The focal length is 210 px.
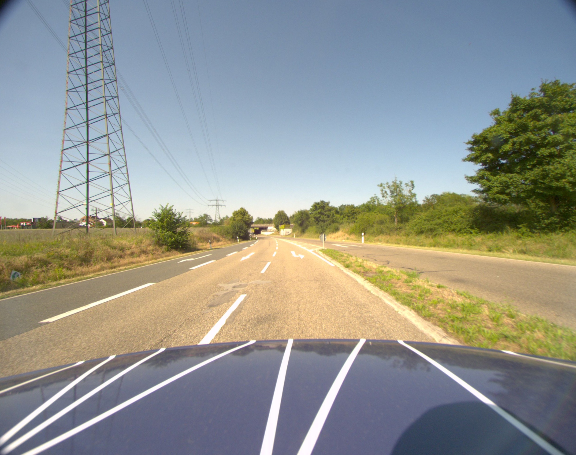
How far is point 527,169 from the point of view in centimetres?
1112

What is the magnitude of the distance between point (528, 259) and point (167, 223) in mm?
25991

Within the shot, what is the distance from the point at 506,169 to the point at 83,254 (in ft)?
88.5

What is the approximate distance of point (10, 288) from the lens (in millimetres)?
8172

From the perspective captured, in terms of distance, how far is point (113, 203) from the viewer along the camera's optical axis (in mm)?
28544

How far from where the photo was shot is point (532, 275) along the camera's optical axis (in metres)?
7.03

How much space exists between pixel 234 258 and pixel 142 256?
7.39 metres

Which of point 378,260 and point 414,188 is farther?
point 414,188

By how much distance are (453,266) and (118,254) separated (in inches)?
762

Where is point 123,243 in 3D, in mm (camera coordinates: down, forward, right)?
(1243, 16680, -12699)

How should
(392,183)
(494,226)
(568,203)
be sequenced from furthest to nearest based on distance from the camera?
(392,183), (494,226), (568,203)

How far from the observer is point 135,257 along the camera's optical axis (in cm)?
1537

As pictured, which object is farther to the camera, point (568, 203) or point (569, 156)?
point (568, 203)

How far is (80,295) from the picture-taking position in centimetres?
666

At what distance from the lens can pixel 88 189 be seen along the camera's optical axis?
1282 inches

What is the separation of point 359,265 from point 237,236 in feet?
127

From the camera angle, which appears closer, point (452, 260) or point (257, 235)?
point (452, 260)

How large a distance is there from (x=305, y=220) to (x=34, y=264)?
5892 centimetres

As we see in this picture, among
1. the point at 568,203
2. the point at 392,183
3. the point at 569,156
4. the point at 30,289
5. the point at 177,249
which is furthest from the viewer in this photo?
the point at 392,183

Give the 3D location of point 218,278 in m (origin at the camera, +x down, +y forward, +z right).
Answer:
(1.99, 8.33, -2.70)

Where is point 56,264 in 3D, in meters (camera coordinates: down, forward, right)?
(1.79, 10.48, -11.22)

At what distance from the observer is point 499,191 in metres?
12.1

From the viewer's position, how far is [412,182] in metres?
21.7
